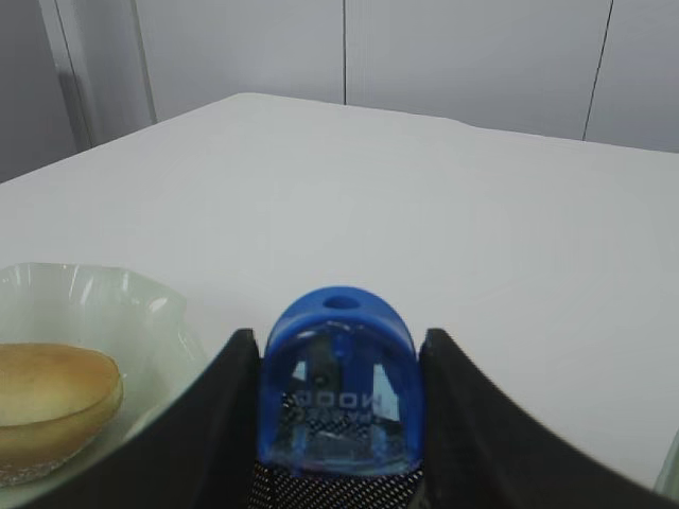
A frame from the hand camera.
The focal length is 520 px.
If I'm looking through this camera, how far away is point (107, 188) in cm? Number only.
61.3
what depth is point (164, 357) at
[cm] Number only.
31.2
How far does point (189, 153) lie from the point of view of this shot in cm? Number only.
71.5
